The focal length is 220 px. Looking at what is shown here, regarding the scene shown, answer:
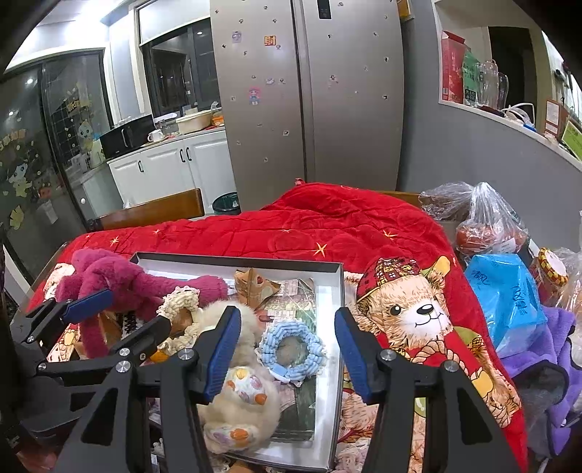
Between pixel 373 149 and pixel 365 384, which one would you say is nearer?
pixel 365 384

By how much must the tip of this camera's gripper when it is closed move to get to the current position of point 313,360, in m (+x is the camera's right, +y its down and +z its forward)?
(0.023, 0.060, 0.050)

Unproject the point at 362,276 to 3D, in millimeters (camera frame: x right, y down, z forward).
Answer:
(94, 31, 266)

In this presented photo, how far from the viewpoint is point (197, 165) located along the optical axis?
58.67 inches

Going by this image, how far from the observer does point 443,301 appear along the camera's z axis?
215 millimetres

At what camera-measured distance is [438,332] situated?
178 millimetres

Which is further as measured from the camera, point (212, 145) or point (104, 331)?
point (212, 145)

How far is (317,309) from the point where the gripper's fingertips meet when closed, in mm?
117

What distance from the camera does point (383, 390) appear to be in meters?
0.061

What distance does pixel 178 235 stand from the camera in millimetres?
376

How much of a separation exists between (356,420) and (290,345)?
9.6 centimetres

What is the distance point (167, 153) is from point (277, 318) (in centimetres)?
169.7

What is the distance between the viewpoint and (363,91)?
31.08 inches

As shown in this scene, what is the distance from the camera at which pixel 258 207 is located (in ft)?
4.120

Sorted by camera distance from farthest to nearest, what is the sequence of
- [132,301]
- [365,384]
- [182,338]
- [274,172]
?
1. [274,172]
2. [132,301]
3. [182,338]
4. [365,384]

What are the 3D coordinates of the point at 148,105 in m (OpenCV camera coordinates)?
(-1.309, -1.384, 1.483)

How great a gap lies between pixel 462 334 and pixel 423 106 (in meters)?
1.006

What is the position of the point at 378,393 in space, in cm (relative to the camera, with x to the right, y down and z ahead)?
(3.2, 4.9, 6.2)

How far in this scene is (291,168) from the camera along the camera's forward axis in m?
1.092

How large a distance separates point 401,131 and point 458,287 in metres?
0.995

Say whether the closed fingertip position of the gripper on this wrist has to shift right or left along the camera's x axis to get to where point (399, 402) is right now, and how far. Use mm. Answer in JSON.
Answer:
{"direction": "right", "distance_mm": 34}

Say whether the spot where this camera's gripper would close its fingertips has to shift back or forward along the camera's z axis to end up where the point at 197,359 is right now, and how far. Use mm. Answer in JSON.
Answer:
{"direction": "back", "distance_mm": 55}

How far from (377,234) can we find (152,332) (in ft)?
1.008

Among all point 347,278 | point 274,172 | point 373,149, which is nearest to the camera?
point 347,278

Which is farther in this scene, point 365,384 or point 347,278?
point 347,278

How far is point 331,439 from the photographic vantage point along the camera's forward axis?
12.2cm

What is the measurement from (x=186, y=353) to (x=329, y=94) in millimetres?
1089
